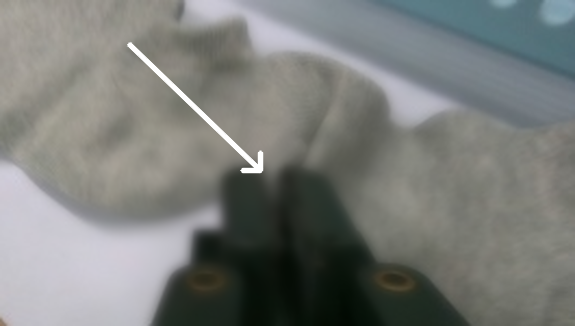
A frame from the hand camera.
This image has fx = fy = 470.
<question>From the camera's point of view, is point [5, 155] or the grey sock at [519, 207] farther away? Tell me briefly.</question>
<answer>My answer is point [5, 155].</answer>
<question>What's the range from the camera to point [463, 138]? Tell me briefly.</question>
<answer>Somewhere near 0.120 meters.</answer>
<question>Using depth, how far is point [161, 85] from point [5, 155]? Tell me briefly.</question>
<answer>Estimated: 0.056 meters.</answer>
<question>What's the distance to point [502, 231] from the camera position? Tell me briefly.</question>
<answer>It's about 0.104 meters away.</answer>
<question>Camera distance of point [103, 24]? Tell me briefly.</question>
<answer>The depth is 0.158 meters.</answer>
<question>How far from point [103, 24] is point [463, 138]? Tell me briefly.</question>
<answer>They're about 0.120 meters apart.</answer>
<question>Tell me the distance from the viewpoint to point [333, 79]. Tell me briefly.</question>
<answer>About 0.114 meters from the camera.</answer>
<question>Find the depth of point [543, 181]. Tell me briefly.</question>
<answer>Close to 0.108 meters.</answer>
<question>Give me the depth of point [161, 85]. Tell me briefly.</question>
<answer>Looks like 0.145 meters.</answer>
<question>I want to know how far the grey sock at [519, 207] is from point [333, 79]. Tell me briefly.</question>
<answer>It's about 0.049 meters.</answer>
